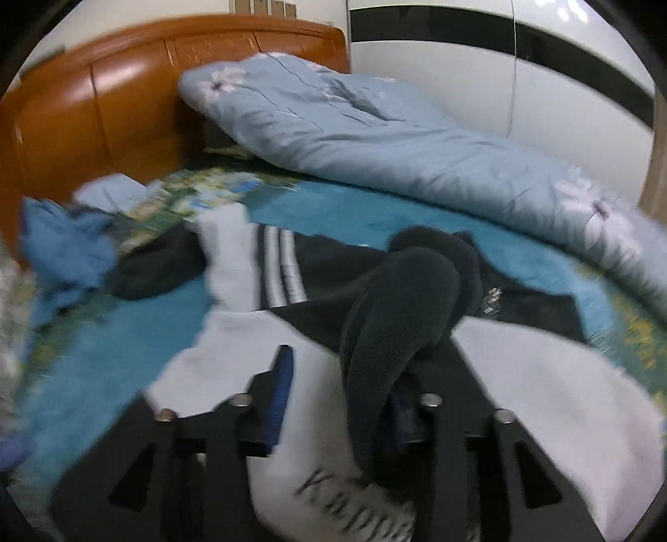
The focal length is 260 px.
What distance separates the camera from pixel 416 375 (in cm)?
8.8

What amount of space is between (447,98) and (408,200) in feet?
4.20

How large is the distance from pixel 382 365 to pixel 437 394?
2.6cm

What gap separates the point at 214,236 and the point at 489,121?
1.55 meters

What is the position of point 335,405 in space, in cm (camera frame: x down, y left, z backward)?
(8.3, -0.2, -16.7)

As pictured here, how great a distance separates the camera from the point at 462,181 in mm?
340

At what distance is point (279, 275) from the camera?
0.26m

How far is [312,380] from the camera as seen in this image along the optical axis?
0.18 m

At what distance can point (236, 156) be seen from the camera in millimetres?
616

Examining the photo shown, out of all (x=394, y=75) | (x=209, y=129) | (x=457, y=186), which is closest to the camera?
(x=457, y=186)

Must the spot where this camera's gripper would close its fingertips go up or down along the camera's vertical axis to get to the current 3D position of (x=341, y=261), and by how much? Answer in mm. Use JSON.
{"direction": "up", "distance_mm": 64}

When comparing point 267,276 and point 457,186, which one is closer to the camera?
point 267,276

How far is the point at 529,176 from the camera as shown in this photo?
344 mm

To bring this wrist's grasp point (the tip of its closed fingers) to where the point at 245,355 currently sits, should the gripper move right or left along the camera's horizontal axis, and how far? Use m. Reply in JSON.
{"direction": "left", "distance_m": 0.071}

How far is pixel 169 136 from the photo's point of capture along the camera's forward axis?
1.878 ft

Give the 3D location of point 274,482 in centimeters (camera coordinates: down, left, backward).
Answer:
(12.4, 3.7, -12.6)

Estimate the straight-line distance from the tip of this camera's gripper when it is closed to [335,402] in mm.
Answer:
60

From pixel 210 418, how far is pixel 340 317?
152 millimetres

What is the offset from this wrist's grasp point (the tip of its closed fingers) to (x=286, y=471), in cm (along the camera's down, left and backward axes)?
(8.1, 3.1, -0.3)

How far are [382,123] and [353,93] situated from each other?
0.16 meters

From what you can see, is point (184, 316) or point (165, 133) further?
point (165, 133)

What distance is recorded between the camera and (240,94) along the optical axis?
0.47 metres

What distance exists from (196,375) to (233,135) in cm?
54.5

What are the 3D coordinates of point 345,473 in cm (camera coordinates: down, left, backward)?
(11.8, -0.8, -13.1)

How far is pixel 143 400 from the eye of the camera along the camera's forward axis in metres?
0.15

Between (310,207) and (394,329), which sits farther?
(310,207)

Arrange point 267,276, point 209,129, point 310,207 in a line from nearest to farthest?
point 267,276 < point 310,207 < point 209,129
